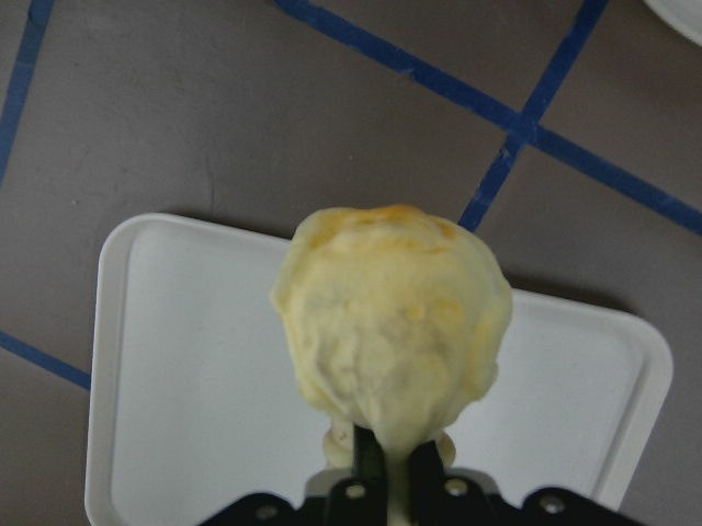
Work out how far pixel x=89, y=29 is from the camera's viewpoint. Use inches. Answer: It's 9.8 inches away.
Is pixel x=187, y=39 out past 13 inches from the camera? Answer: Nope.
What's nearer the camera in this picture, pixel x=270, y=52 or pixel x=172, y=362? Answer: Pixel x=270, y=52.
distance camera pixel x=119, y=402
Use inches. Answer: Approximately 11.8 inches.
